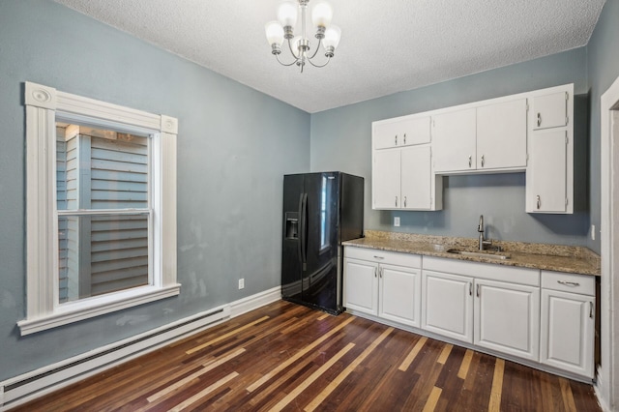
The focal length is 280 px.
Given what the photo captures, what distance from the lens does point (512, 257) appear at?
257 cm

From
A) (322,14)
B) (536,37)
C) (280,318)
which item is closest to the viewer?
(322,14)

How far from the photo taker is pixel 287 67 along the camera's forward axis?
9.73ft

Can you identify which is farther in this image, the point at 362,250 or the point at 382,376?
the point at 362,250

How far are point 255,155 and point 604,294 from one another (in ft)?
11.2

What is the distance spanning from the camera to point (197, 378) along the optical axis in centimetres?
216

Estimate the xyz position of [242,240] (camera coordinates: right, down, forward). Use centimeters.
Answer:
(-82, 42, 344)

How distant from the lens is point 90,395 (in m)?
1.97

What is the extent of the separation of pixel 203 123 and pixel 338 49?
5.11 feet

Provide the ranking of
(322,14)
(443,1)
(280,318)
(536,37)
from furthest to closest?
(280,318)
(536,37)
(443,1)
(322,14)

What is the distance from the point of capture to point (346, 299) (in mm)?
3428

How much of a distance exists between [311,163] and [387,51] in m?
2.14

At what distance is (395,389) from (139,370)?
200cm

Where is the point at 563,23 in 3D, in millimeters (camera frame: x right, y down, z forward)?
(2004, -1439, 2221)

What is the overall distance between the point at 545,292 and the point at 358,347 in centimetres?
160

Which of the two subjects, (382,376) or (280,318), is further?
(280,318)

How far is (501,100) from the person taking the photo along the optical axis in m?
2.68

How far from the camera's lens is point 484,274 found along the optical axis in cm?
248

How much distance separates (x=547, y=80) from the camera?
8.89 ft

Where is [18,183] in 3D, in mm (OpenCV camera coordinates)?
(-1979, -155, 1916)

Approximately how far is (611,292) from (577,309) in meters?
0.34

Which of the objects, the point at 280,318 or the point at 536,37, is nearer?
the point at 536,37

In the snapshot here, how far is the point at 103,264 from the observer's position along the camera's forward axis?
242 centimetres
